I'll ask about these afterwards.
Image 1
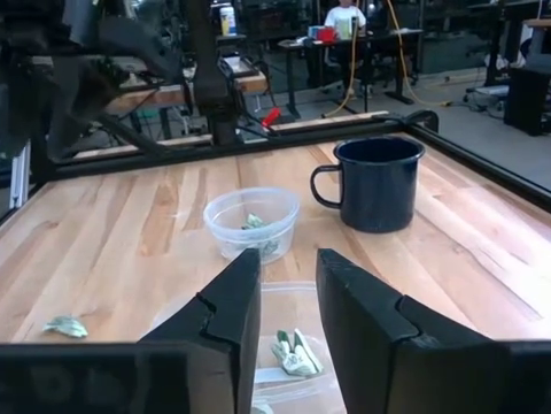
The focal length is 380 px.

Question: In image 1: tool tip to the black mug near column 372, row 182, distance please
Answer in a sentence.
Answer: I'd put it at 32.3 cm.

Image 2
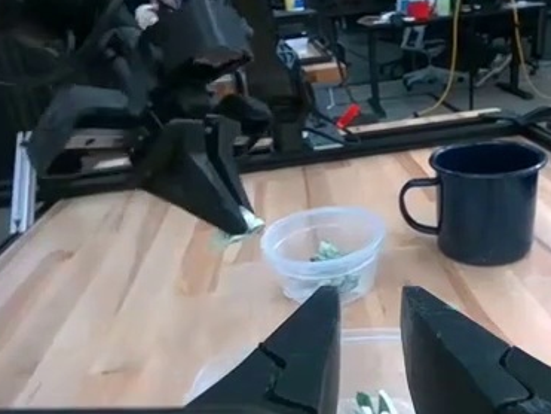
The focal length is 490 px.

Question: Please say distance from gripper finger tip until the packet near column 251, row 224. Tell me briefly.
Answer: About 21.5 cm from the packet near column 251, row 224.

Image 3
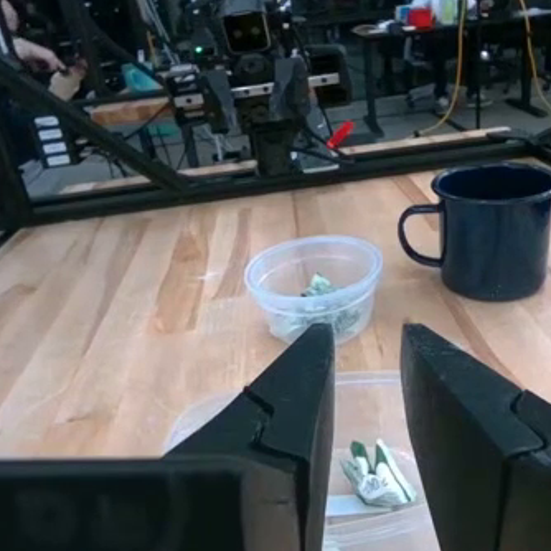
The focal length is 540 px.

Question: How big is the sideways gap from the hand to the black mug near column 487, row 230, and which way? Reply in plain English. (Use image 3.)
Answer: Roughly 11.1 cm right for the black mug near column 487, row 230.

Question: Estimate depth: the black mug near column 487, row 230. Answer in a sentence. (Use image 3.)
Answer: The black mug near column 487, row 230 sits about 40.9 cm away.

